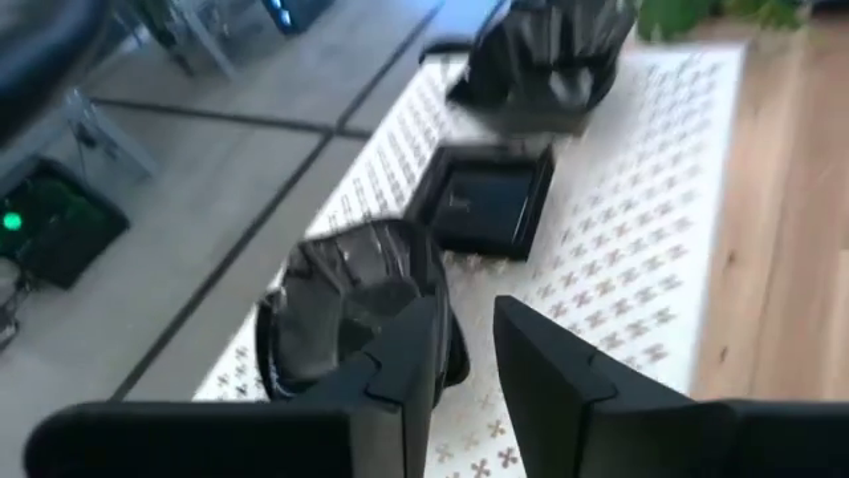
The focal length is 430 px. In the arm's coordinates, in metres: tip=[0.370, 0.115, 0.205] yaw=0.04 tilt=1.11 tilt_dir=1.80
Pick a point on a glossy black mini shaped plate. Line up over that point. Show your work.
Glossy black mini shaped plate: at (482, 191)
Going straight down, the gripper lands at: (529, 420)
Gap right in the image: about -0.003 m
Gap up in the image: about 0.107 m
Image right, in the arm's axes = (cos(yaw), sin(yaw)) = (cos(0.04), sin(0.04)) = (0.999, 0.040)
Image up, in the arm's axes = (-sin(yaw), cos(yaw)) = (-0.040, 0.999)
Move = gap right * image right + gap up * image up = -0.003 * (0.999, 0.040) + 0.107 * (-0.040, 0.999) = (-0.007, 0.107) m
Goal = tip + move = (0.370, 0.115) + (-0.007, 0.107) = (0.363, 0.222) m
Length of the move = sqrt((-0.007)^2 + 0.107^2) = 0.107 m
Already lined up (within 0.02 m)? 0.107 >= 0.02, so no
